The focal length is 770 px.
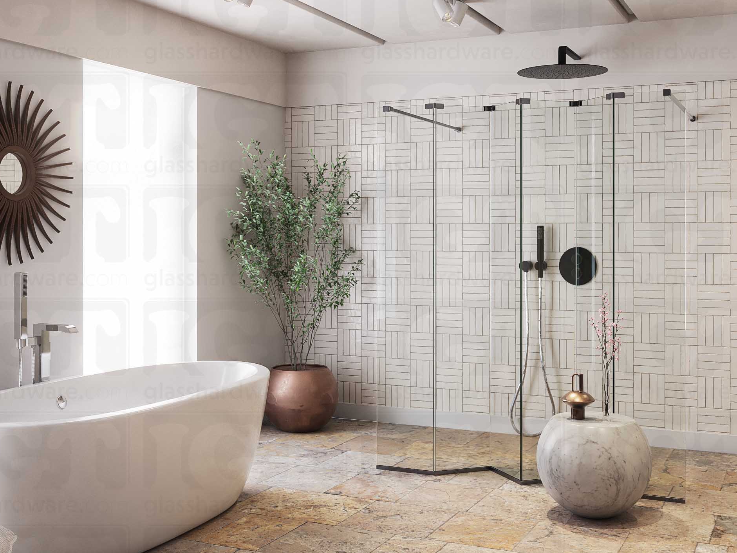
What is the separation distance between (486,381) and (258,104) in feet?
9.02

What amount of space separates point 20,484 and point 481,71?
12.9 feet

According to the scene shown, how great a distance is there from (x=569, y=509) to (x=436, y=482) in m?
0.84

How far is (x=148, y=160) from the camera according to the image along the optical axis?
4.92 m

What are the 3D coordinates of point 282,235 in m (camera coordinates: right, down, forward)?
(-0.60, -0.29, 5.35)

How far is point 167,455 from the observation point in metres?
3.07

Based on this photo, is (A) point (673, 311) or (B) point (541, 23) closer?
(A) point (673, 311)

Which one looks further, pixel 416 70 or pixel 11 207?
pixel 416 70

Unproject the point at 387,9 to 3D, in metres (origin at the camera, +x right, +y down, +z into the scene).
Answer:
(0.12, -1.61, 4.63)

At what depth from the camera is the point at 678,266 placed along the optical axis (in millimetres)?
3761

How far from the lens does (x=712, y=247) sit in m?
4.74

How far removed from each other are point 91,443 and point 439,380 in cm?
200

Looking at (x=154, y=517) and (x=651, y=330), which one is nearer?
(x=154, y=517)

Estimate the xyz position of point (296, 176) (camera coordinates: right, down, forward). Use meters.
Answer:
(-0.56, -0.77, 5.90)

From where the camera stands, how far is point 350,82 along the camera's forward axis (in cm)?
567

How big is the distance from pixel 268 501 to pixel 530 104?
2.54 m

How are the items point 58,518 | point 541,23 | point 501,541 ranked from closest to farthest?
1. point 58,518
2. point 501,541
3. point 541,23

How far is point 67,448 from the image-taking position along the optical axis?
107 inches

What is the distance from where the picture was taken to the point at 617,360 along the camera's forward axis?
149 inches

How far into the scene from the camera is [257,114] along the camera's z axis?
18.2 ft

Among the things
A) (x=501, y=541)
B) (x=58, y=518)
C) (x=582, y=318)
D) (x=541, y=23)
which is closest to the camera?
(x=58, y=518)

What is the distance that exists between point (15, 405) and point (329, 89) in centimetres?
335

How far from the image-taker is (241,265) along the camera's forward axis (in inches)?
210
